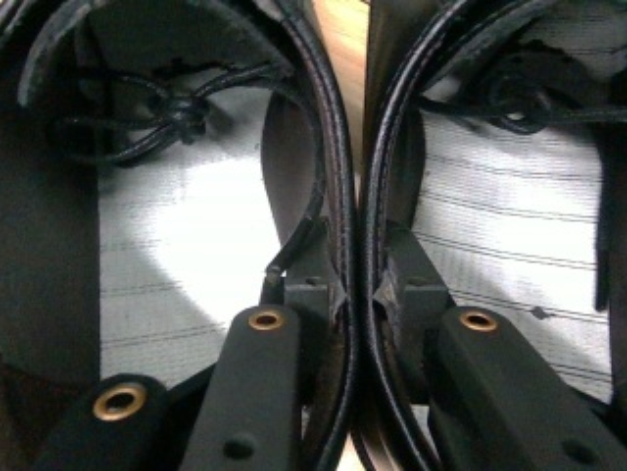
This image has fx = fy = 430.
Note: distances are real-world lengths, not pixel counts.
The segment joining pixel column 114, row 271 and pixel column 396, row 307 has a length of 16 cm.
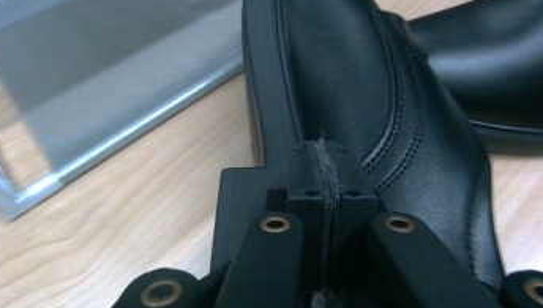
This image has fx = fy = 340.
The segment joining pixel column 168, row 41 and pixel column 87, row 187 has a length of 14 cm.
